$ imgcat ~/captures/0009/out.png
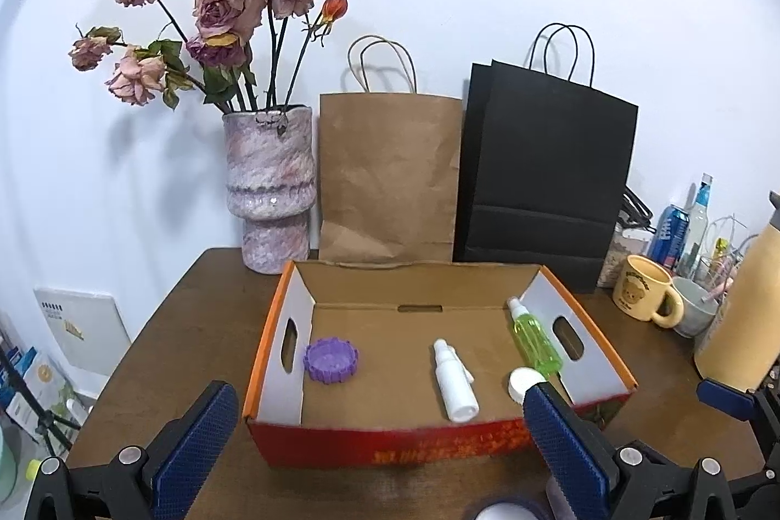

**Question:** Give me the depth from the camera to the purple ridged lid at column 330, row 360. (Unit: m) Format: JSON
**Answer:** {"estimate_m": 0.322}

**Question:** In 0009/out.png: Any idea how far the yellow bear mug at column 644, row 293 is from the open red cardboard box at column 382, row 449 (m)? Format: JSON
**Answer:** {"estimate_m": 0.474}

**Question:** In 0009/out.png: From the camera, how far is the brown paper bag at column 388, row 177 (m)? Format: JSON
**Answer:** {"estimate_m": 0.460}

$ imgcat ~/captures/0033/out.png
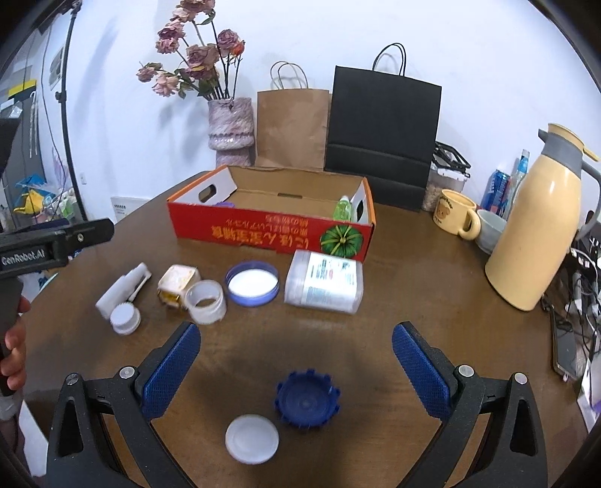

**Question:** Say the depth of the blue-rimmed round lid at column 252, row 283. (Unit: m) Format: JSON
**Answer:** {"estimate_m": 0.288}

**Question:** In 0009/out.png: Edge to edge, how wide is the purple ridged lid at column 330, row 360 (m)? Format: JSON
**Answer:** {"estimate_m": 0.053}

